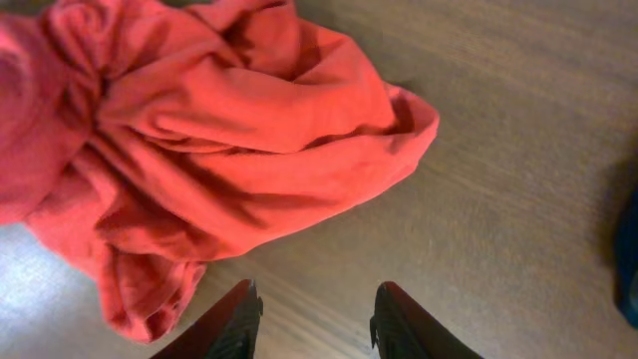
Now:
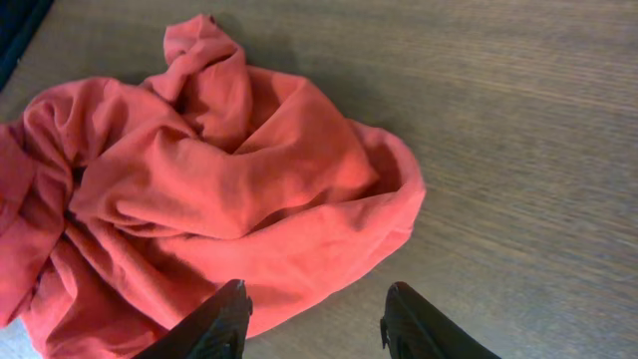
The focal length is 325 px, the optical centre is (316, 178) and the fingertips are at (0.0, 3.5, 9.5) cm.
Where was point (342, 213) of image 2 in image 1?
[379, 141]
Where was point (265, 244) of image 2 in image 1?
[310, 161]
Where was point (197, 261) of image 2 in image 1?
[238, 175]
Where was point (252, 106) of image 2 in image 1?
[300, 51]
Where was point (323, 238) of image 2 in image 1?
[361, 159]
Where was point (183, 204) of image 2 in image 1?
[235, 124]
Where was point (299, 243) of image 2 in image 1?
[340, 162]
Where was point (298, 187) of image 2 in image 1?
[341, 121]
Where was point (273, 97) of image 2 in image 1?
[317, 47]
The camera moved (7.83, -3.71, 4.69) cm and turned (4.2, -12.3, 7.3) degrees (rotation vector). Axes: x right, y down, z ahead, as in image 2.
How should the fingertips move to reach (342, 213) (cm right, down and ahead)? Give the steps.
Match in image 1: (379, 141)
Lens distortion: small
Corrected for the turn = (379, 141) rotated by (-4.2, 12.3, -7.3) degrees = (451, 151)
Shift in x = 451 - 342 = 109 px
Pixels from centre = 451 - 316 = 135 px
Depth = (focal length * move right - pixels from centre * move ahead) / shift = (325 * 7.83 - 135 * 4.69) / 109 = (2544.75 - 633.15) / 109 = 1911.6 / 109 = 17.5 cm
Right of the camera = (x - centre x) * depth / focal length = (342 - 316) * 17.5 / 325 = 1.4 cm
Down from the camera = (y - centre y) * depth / focal length = (213 - 178) * 17.5 / 325 = 1.9 cm
Offset = (right, down, depth) - fingertips = (1.4, 1.9, 17.5) - (0.0, 3.5, 9.5) = (1.4, -1.6, 8.0) cm
Would closing now pinch that exact spot? no
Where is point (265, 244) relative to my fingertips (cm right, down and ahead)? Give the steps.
Match in image 1: (310, 161)
Lens distortion: small
Corrected for the turn = (310, 161) rotated by (-4.2, 12.3, -7.3) degrees = (380, 181)
Shift in x = 380 - 265 = 115 px
Pixels from centre = 380 - 316 = 64 px
Depth = (focal length * move right - pixels from centre * move ahead) / shift = (325 * 7.83 - 64 * 4.69) / 115 = (2544.75 - 300.16) / 115 = 2244.59 / 115 = 19.5 cm
Right of the camera = (x - centre x) * depth / focal length = (265 - 316) * 19.5 / 325 = -3.1 cm
Down from the camera = (y - centre y) * depth / focal length = (244 - 178) * 19.5 / 325 = 4.0 cm
Offset = (right, down, depth) - fingertips = (-3.1, 4.0, 19.5) - (0.0, 3.5, 9.5) = (-3.1, 0.5, 10.0) cm
Would closing now pinch that exact spot? no
